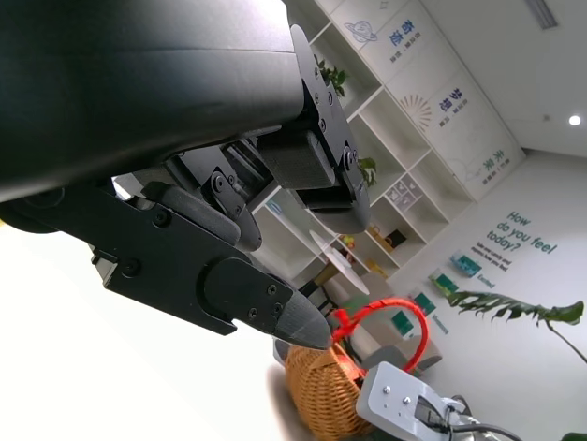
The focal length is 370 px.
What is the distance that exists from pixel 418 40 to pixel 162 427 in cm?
371.1

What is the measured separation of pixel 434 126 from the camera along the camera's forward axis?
140.46 inches

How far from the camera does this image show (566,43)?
2.38 m

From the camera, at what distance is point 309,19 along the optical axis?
3.41m

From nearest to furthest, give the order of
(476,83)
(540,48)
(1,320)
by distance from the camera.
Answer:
(1,320) → (540,48) → (476,83)

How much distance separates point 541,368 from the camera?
2.35 meters

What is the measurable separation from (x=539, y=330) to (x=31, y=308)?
2.99 meters

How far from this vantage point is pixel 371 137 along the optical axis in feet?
12.24

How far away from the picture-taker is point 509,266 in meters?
3.04

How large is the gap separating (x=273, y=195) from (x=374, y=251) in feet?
4.26

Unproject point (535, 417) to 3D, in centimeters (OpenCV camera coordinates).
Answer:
(146.2, 118.7, 219.6)

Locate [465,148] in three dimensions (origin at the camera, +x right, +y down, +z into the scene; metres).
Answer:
(1.722, -0.722, 3.664)

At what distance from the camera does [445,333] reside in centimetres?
304.8

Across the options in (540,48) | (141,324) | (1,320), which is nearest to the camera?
(1,320)

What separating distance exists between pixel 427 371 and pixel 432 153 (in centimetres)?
205.3

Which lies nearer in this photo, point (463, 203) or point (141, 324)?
point (141, 324)

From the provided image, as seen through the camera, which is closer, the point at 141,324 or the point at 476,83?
the point at 141,324

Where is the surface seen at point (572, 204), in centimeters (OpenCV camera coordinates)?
(229.9, -13.1, 299.1)

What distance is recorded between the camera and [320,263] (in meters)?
3.94

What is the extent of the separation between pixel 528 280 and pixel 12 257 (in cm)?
327.0

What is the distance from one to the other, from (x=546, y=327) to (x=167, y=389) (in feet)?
9.45

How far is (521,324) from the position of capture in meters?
2.64

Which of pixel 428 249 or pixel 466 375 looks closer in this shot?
pixel 466 375
